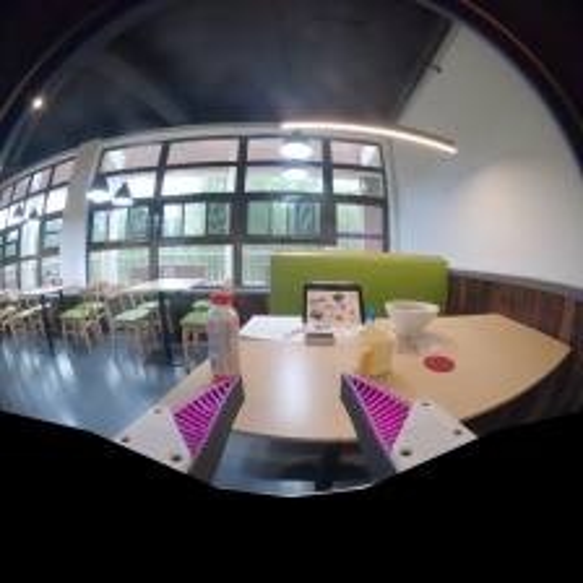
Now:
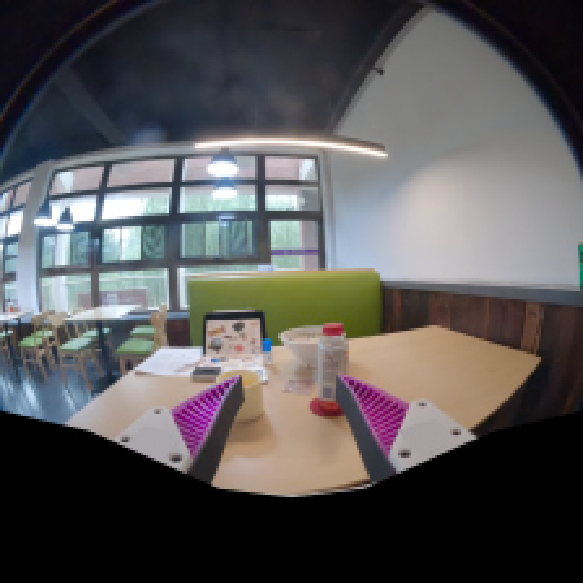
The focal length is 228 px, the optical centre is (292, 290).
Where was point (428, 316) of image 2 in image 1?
[490, 304]
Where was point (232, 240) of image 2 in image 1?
[300, 221]
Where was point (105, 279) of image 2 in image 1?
[164, 254]
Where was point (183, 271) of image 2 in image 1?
[247, 249]
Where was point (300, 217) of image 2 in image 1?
[363, 202]
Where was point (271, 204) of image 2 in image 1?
[338, 188]
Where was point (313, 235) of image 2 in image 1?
[377, 220]
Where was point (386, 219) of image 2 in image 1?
[452, 211]
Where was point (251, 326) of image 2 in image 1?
[349, 298]
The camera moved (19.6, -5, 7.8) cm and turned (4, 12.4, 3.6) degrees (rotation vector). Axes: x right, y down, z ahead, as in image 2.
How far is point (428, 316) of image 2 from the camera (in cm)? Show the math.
Same point in image 1: (490, 304)
Lens distortion: too large to triangulate
Estimated depth: about 107.5 cm
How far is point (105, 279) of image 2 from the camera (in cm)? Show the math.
Same point in image 1: (164, 254)
Lens distortion: too large to triangulate
Estimated depth: about 238.0 cm
